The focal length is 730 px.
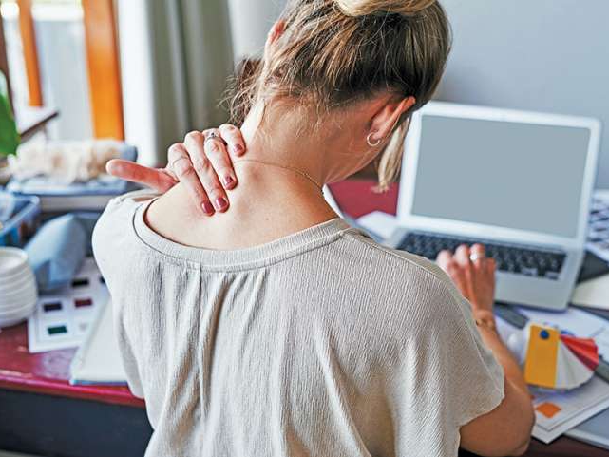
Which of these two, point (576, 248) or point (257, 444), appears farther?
point (576, 248)

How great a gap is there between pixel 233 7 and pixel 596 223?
5.50 ft

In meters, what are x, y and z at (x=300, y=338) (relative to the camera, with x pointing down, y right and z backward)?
(0.11, 0.00, -0.73)

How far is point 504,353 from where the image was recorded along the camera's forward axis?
105 centimetres

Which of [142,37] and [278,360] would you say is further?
[142,37]

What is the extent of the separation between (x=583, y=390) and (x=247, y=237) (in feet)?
1.99

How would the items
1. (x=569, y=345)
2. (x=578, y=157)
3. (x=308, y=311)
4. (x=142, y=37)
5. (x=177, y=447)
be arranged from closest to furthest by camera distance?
(x=308, y=311), (x=177, y=447), (x=569, y=345), (x=578, y=157), (x=142, y=37)

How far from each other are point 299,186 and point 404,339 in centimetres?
19

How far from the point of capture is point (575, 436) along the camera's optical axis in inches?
38.4

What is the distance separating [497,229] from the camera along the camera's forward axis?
57.8 inches

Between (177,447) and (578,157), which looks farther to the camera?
(578,157)

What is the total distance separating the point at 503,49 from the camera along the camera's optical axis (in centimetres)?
265

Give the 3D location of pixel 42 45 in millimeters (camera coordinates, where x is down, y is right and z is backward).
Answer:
(-647, -926, -2565)

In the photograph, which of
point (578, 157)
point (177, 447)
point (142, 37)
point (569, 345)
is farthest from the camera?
point (142, 37)

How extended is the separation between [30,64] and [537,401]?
6.66ft

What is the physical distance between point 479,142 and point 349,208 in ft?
1.09

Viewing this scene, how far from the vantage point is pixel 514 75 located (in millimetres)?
2680

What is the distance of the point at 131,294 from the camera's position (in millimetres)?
826

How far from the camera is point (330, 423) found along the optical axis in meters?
0.78

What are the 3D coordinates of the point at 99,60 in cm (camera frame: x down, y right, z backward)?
(-55, -67, -239)

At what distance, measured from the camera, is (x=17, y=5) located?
228 centimetres

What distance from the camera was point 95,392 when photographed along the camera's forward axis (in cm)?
108

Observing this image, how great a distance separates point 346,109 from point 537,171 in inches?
30.1
